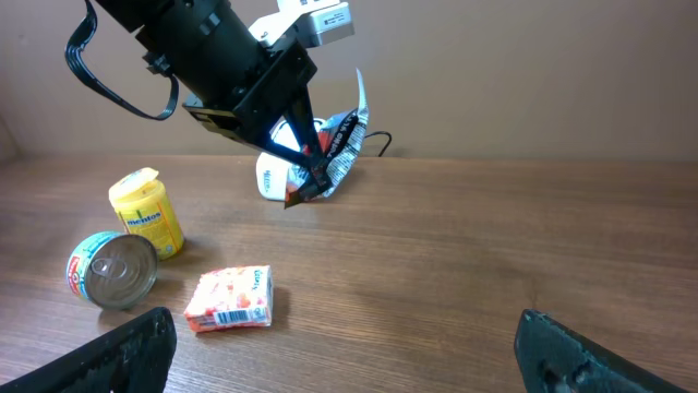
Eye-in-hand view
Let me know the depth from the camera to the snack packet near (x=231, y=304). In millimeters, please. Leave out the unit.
309
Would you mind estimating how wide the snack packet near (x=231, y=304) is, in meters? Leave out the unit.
0.073
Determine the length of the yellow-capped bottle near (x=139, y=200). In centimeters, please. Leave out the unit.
10.3
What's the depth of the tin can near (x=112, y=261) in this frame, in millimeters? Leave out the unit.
337
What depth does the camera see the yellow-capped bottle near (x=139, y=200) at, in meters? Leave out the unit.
0.380
